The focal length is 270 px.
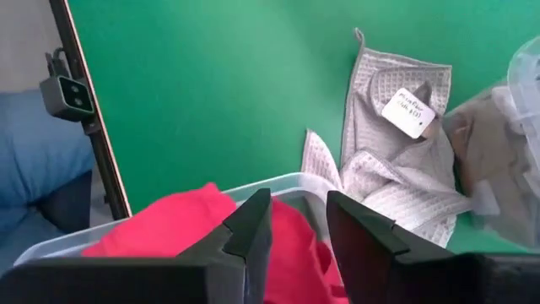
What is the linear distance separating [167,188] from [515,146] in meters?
0.35

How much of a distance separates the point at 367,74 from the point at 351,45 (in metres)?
0.04

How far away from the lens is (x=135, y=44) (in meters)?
0.37

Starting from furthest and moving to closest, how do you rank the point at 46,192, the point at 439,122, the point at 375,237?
the point at 46,192 → the point at 439,122 → the point at 375,237

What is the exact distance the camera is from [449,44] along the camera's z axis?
0.33 metres

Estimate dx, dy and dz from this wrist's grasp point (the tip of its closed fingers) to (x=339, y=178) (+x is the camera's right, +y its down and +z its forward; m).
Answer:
(0.064, 0.009, 0.192)

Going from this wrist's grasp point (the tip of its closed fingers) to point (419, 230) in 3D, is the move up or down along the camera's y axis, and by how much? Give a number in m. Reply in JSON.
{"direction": "down", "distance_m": 0.061}

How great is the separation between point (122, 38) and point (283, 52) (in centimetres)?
22.4

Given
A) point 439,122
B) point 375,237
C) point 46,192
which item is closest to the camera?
point 375,237

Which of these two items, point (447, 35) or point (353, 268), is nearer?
point (353, 268)

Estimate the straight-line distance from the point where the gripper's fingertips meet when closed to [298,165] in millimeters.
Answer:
212

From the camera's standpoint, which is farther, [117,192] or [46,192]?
[46,192]

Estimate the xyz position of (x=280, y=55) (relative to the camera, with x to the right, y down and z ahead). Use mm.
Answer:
(11, -123, 344)

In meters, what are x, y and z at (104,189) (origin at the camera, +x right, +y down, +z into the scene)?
(-0.225, 0.049, 0.363)

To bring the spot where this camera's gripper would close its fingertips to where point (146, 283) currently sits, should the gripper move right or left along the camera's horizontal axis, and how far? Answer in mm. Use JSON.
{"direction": "left", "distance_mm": 27}

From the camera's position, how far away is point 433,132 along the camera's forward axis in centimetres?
29.9

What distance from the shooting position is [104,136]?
36.5 centimetres

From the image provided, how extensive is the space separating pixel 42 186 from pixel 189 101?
546 mm

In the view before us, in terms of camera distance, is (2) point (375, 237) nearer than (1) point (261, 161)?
Yes

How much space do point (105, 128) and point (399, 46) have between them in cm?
39.4

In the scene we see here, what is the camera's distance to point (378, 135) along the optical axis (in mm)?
316

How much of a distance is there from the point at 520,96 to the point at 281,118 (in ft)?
0.70

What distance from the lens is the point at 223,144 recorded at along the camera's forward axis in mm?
334

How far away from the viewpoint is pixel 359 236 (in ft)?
0.24

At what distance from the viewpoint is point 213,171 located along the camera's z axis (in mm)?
332

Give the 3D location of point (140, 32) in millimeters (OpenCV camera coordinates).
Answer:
(-181, -165, 372)

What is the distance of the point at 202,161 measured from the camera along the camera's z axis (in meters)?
0.34
